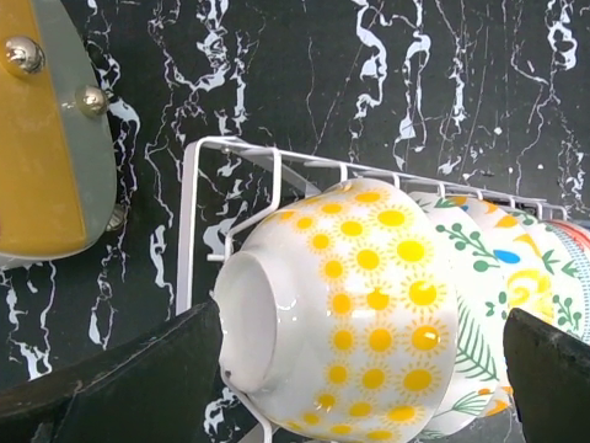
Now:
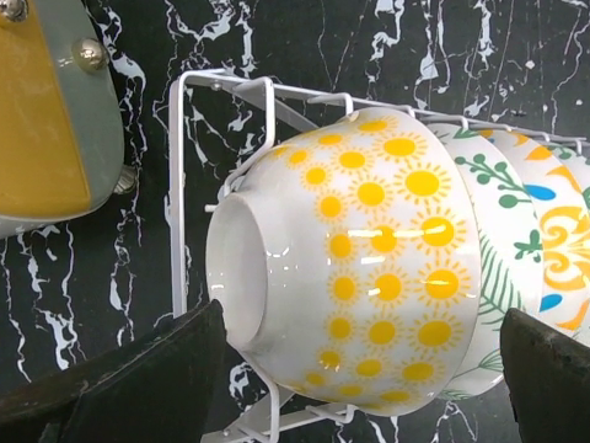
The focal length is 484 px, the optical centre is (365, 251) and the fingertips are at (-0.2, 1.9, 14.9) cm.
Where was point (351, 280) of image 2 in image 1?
[349, 333]
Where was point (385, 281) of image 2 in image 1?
[378, 334]
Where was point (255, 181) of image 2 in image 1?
[262, 240]
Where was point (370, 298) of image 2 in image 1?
[365, 349]
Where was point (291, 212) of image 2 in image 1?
[298, 271]
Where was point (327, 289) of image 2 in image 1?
[328, 341]
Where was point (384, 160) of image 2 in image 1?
[378, 229]
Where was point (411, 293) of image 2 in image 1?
[399, 345]
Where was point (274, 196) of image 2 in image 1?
[283, 256]
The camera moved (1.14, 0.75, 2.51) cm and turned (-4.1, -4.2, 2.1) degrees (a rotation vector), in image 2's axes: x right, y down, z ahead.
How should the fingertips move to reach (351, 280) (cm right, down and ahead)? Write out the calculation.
Same point in image 1: (349, 333)
Lens distortion: small
Corrected for the turn = (349, 333) rotated by (4.1, 4.2, -2.1) degrees = (387, 298)
Disparity in x = 387 - 351 = 36 px
Pixels from centre = 387 - 365 = 22 px
Depth = (focal length * move right - pixels from centre * move ahead) / disparity = (484 * 1.14 - 22 * 2.51) / 36 = (551.76 - 55.22) / 36 = 496.54 / 36 = 13.8 cm
Right of the camera = (x - centre x) * depth / focal length = (351 - 365) * 13.8 / 484 = -0.4 cm
Down from the camera = (y - centre y) * depth / focal length = (280 - 251) * 13.8 / 484 = 0.8 cm
Offset = (right, down, depth) - fingertips = (-0.4, 0.8, 13.8) - (-0.2, 1.9, 14.9) = (-0.2, -1.1, -1.1) cm
Is that point where the fingertips would close? maybe
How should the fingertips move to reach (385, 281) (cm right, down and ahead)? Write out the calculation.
Same point in image 1: (378, 334)
Lens distortion: small
Corrected for the turn = (378, 334) rotated by (4.1, 4.2, -2.1) degrees = (416, 298)
Disparity in x = 416 - 385 = 31 px
Pixels from centre = 416 - 365 = 51 px
Depth = (focal length * move right - pixels from centre * move ahead) / disparity = (484 * 1.14 - 51 * 2.51) / 31 = (551.76 - 128.01) / 31 = 423.75 / 31 = 13.7 cm
Right of the camera = (x - centre x) * depth / focal length = (385 - 365) * 13.7 / 484 = 0.6 cm
Down from the camera = (y - centre y) * depth / focal length = (281 - 251) * 13.7 / 484 = 0.8 cm
Offset = (right, down, depth) - fingertips = (0.6, 0.8, 13.7) - (-0.2, 1.9, 14.9) = (0.8, -1.1, -1.2) cm
Is that point where the fingertips would close? maybe
